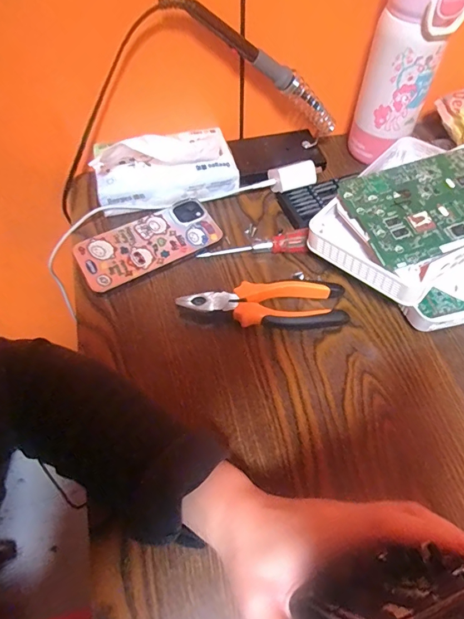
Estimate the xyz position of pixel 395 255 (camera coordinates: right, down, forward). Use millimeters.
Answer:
(140, -46, 337)

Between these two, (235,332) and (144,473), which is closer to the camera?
(144,473)

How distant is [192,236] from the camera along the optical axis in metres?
0.43

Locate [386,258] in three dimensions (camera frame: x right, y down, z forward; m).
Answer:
(0.132, -0.043, 0.336)

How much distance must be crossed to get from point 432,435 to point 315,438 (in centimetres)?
9.8

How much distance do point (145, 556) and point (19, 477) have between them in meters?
0.85

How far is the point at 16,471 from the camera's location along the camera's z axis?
98.5cm

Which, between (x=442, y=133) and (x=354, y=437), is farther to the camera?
(x=442, y=133)

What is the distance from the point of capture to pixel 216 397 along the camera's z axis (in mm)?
350

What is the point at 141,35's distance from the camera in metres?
0.38

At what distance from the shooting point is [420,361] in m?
0.36

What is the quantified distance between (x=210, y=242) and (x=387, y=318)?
0.648ft

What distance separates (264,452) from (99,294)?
0.715ft

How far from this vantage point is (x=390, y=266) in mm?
333

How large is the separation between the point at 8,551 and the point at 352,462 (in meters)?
0.93

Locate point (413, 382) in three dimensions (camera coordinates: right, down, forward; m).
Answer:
(0.162, 0.065, 0.351)

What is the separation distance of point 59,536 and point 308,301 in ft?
2.86

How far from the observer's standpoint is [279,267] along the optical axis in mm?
428

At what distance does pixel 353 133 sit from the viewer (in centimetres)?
48.9

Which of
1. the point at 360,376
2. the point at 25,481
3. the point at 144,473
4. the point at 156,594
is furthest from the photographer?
the point at 25,481

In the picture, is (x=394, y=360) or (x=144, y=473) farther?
(x=394, y=360)

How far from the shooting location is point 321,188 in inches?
18.29

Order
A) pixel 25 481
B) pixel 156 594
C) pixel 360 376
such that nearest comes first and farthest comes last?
pixel 156 594, pixel 360 376, pixel 25 481
